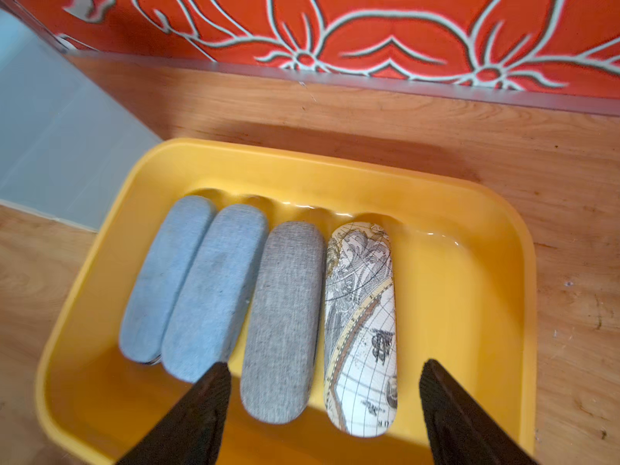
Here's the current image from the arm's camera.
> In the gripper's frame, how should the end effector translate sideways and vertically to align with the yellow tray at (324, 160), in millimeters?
left 4, then up 36
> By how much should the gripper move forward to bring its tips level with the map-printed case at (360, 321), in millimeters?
95
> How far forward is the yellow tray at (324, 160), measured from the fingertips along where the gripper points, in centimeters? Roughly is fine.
16
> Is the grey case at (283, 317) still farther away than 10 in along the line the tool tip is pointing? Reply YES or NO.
NO
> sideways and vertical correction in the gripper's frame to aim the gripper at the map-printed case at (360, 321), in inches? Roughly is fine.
right 1, then down 3
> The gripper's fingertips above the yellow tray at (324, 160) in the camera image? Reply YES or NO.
NO
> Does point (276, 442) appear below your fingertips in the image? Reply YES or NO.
YES
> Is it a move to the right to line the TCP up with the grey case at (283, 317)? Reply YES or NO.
NO
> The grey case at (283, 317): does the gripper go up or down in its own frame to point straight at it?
down
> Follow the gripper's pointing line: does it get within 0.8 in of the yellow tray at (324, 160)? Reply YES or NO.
NO
